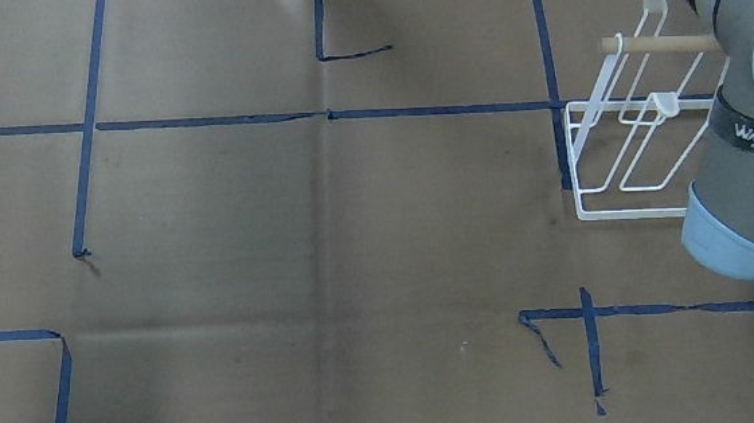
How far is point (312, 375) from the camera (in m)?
0.86
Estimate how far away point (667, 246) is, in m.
0.90
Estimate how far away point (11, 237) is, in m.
0.94
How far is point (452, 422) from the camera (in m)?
0.84
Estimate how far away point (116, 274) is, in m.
0.92
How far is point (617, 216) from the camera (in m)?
0.91
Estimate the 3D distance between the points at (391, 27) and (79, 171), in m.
0.37
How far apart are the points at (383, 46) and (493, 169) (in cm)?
19.3
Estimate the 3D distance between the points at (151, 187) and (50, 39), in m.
0.24
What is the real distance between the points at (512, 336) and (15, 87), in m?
0.60
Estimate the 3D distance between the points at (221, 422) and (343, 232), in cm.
22.4
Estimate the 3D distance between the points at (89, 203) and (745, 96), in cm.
62.1
